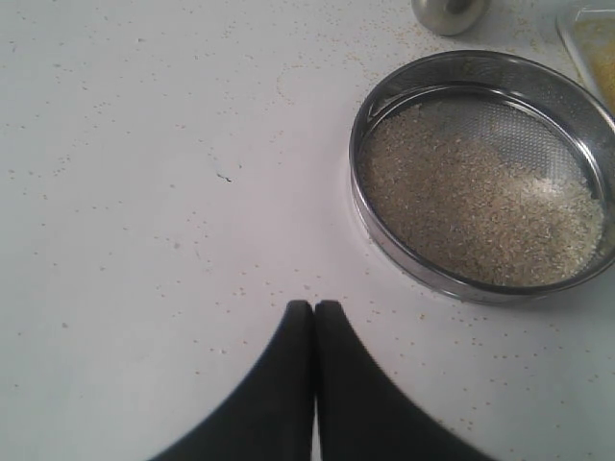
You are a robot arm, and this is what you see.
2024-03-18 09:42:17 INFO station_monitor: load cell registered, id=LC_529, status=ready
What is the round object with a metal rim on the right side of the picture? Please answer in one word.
Sieve

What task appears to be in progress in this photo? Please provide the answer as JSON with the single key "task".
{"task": "sifting granular material"}

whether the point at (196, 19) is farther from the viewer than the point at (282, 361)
yes

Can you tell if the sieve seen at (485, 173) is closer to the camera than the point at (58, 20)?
yes

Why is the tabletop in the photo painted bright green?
The tabletop is not bright green; it is white or pale grey.

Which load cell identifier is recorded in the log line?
The identifier is LC_529.

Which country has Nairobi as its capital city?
Nairobi is the capital city of Kenya.

